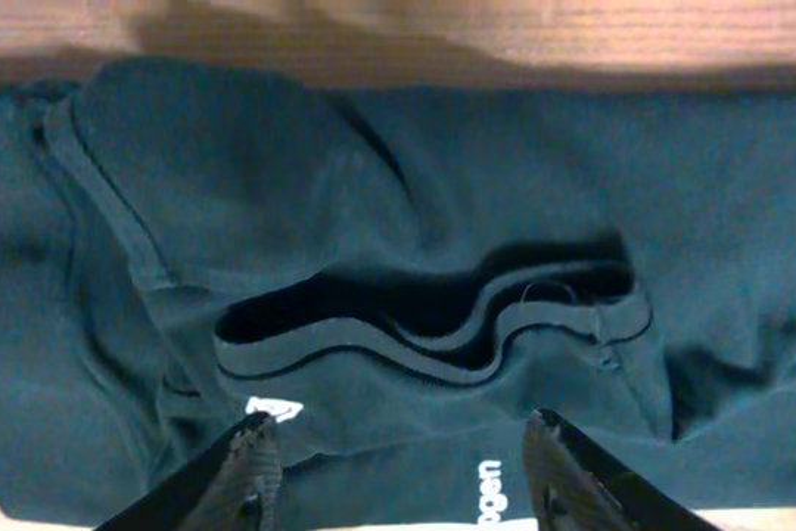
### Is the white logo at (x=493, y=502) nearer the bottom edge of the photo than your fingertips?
yes

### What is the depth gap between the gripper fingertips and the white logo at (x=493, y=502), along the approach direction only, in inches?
2.9in

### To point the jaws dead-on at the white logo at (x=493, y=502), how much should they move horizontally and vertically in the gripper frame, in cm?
4.1cm right and 11.5cm down

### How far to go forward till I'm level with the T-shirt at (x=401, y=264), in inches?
2.8in

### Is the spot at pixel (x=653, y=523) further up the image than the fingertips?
no

